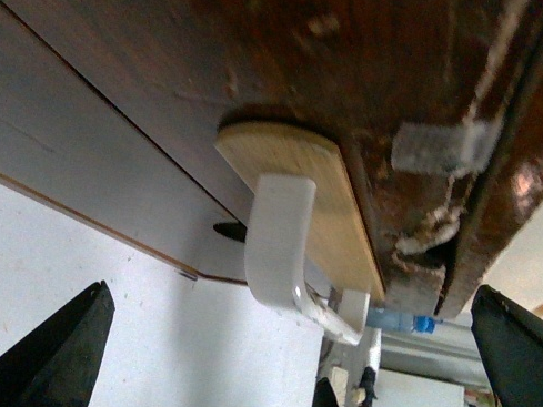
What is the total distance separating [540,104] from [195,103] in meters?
0.060

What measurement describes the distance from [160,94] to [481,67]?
0.189 feet

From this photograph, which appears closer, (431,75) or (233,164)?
(431,75)

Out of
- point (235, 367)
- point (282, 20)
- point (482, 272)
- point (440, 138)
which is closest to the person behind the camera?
point (282, 20)

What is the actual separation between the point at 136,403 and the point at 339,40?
0.330 metres

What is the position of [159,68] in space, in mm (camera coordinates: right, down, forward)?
(-21, -25, 80)

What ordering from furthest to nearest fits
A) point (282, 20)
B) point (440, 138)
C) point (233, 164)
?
point (233, 164), point (440, 138), point (282, 20)

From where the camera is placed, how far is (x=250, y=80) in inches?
3.05

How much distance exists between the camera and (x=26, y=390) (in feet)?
0.220

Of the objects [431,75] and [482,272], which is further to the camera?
[482,272]

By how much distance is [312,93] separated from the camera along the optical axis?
0.077 m

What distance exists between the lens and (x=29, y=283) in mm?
222

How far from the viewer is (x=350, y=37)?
0.063 meters

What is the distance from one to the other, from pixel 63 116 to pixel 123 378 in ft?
0.819

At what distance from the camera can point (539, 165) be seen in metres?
0.090

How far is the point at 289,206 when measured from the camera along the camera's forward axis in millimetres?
103

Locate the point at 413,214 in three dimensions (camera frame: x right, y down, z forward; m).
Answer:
(0.039, 0.003, 0.123)

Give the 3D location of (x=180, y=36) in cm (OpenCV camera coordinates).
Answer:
(-1.5, -2.7, 7.0)

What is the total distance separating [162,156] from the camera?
12.2 cm

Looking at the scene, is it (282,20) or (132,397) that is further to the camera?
(132,397)

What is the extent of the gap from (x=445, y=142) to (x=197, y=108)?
0.049 m

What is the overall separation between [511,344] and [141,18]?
0.301 ft

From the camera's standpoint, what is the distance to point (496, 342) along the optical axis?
3.75 inches
